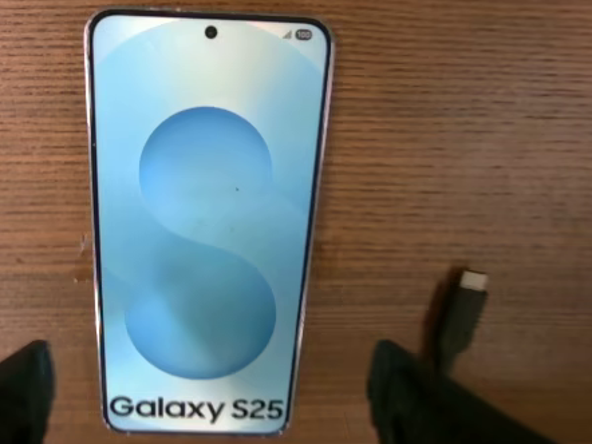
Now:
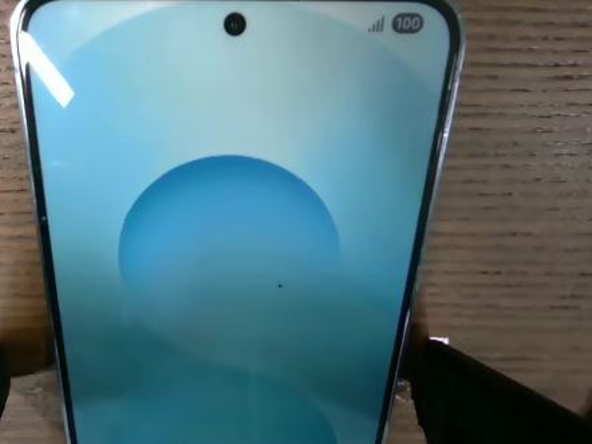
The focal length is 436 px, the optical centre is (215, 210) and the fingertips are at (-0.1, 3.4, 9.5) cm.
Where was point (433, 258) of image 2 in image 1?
[330, 180]
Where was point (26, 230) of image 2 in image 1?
[77, 158]
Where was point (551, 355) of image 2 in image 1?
[409, 248]
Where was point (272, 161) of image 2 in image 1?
[233, 111]
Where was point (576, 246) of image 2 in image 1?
[416, 174]
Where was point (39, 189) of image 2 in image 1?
[92, 127]
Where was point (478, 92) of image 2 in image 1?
[348, 76]
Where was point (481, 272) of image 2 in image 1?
[361, 190]
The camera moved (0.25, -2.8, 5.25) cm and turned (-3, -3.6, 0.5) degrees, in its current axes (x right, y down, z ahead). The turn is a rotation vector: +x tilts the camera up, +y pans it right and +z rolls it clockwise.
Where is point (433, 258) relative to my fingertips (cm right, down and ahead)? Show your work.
In image 1: (330, 180)
Lens distortion: small
Corrected for the turn = (330, 180) rotated by (3, 3.6, -0.5) degrees = (360, 155)
Shift in y = 155 - 258 = -103 px
Pixels from centre = 155 - 210 = -55 px
Depth = (focal length * move down - pixels from centre * move ahead) / shift = (436 * (-2.8) - (-55) * 5.25) / (-103) = (-1220.8 - (-288.75)) / (-103) = -932.05 / (-103) = 9.0 cm
Right of the camera = (x - centre x) * depth / focal length = (433 - 215) * 9.0 / 436 = 4.5 cm
Down from the camera = (y - centre y) * depth / focal length = (258 - 210) * 9.0 / 436 = 1.0 cm
From the fingertips = (right, down, depth) - fingertips = (4.5, 1.0, 9.0) - (-0.1, 3.4, 9.5) = (4.6, -2.4, -0.5) cm
Is that point where the fingertips would close? no
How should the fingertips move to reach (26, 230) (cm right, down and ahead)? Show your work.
In image 1: (77, 158)
Lens distortion: small
Corrected for the turn = (77, 158) rotated by (3, 3.6, -0.5) degrees = (105, 137)
Shift in y = 137 - 230 = -93 px
Pixels from centre = 137 - 210 = -73 px
Depth = (focal length * move down - pixels from centre * move ahead) / shift = (436 * (-2.8) - (-73) * 5.25) / (-93) = (-1220.8 - (-383.25)) / (-93) = -837.55 / (-93) = 9.0 cm
Right of the camera = (x - centre x) * depth / focal length = (26 - 215) * 9.0 / 436 = -3.9 cm
Down from the camera = (y - centre y) * depth / focal length = (230 - 210) * 9.0 / 436 = 0.4 cm
From the fingertips = (right, down, depth) - fingertips = (-3.9, 0.4, 9.0) - (-0.1, 3.4, 9.5) = (-3.8, -3.0, -0.5) cm
Is that point where the fingertips would close? no
